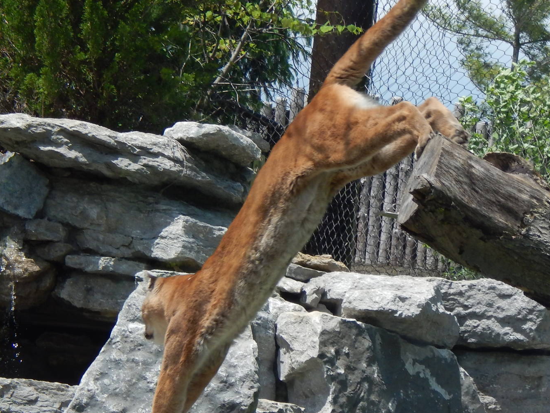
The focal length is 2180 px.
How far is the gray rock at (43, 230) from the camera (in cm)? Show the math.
Edge pixels: (24, 229), (67, 231)
Physical size ≈ 18.7 cm
Size in the image = sqrt((67 - 24)^2 + (231 - 229)^2) = 43 px
Distance from the camera = focal length * physical size / size in the image = 2180 * 18.7 / 43 = 948.0 cm
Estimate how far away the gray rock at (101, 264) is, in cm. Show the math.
Edge pixels: (64, 260), (146, 269)
Physical size ≈ 35.4 cm
Size in the image = sqrt((146 - 64)^2 + (269 - 260)^2) = 82 px
Distance from the camera = focal length * physical size / size in the image = 2180 * 35.4 / 82 = 941.1 cm
